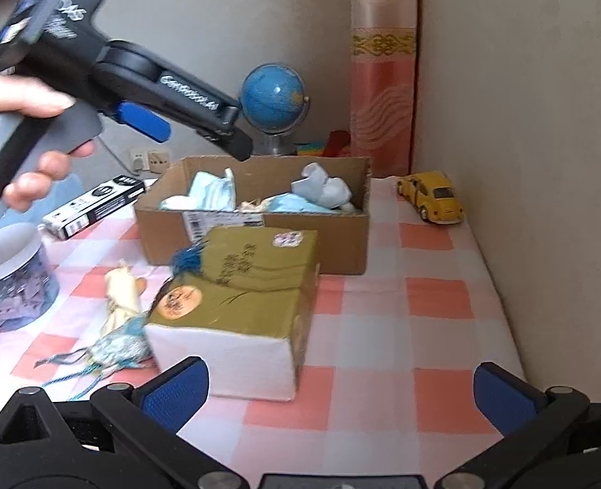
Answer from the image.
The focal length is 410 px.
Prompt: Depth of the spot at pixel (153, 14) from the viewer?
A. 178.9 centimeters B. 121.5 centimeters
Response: B. 121.5 centimeters

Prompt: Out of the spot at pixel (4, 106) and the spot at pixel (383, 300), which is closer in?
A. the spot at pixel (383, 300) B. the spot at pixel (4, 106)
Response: B. the spot at pixel (4, 106)

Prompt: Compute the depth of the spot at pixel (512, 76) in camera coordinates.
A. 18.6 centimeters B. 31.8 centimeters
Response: B. 31.8 centimeters

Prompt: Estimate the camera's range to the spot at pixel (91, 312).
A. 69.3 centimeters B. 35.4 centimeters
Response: B. 35.4 centimeters

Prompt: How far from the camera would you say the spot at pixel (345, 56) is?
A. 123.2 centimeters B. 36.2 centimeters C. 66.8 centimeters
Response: A. 123.2 centimeters

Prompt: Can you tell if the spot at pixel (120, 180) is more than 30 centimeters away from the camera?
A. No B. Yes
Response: B. Yes

